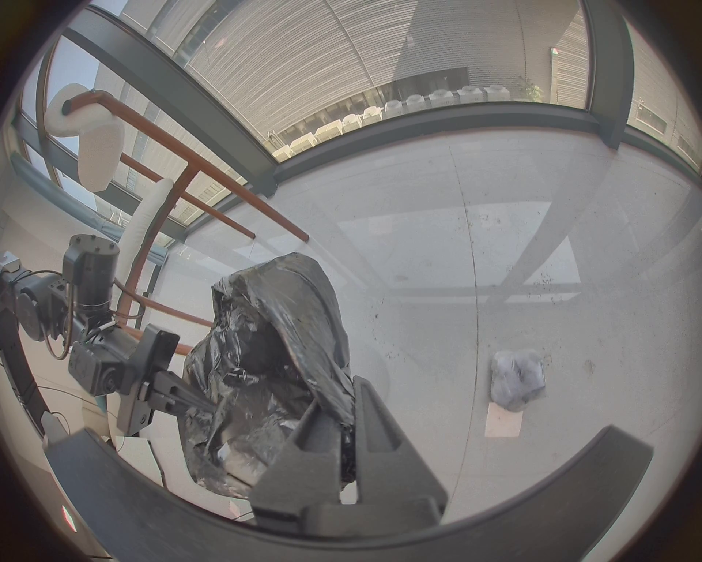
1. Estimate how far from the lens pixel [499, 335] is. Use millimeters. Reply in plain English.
293mm or so.
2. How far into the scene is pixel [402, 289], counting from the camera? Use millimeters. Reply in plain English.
About 415mm.
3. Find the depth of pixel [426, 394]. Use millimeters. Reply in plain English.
Roughly 318mm.
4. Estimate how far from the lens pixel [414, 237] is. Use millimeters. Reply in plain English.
It's about 445mm away.
